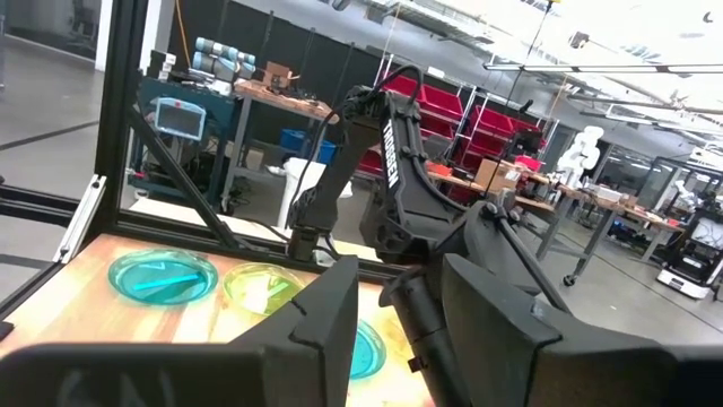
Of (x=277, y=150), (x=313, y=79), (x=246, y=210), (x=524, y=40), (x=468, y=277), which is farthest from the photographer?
(x=524, y=40)

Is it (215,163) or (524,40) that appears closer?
(215,163)

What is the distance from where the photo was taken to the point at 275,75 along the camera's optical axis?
290.7 centimetres

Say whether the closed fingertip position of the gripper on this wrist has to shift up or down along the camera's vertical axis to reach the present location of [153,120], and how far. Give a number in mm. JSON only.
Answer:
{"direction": "up", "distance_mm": 570}

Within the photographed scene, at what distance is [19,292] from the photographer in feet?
1.534

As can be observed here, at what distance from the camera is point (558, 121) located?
521.7 centimetres

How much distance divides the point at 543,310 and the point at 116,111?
68.5 centimetres

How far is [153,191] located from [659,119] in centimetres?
620.6

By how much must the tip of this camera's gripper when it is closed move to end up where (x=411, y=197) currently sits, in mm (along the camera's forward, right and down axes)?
(255, 37, -27)

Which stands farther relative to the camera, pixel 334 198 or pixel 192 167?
pixel 192 167

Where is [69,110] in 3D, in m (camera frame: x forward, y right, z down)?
(3.703, -2.990, -0.973)

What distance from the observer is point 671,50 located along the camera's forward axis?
399.3cm

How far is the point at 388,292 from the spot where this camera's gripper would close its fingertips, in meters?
0.245

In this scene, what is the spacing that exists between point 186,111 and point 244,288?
2121mm

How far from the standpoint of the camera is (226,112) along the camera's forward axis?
2.477 m

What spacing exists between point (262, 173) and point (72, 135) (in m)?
1.852

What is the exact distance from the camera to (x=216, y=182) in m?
2.696

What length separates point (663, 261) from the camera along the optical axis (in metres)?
4.999

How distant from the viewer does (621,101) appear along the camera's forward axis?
197.98 inches

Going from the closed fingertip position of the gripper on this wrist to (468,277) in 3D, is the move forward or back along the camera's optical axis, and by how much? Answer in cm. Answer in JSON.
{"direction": "back", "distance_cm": 2.1}

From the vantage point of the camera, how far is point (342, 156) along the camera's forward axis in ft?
1.910

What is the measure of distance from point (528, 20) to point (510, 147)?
158.4 centimetres

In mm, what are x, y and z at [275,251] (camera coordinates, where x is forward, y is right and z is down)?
(752, -181, 93)

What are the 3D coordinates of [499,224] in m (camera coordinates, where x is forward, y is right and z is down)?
(0.281, 0.105, 0.014)

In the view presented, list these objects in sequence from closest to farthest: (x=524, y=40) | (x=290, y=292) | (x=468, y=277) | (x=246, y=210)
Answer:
(x=468, y=277) < (x=290, y=292) < (x=246, y=210) < (x=524, y=40)

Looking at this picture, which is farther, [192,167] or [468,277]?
[192,167]

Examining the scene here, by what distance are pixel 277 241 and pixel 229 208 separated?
224.0cm
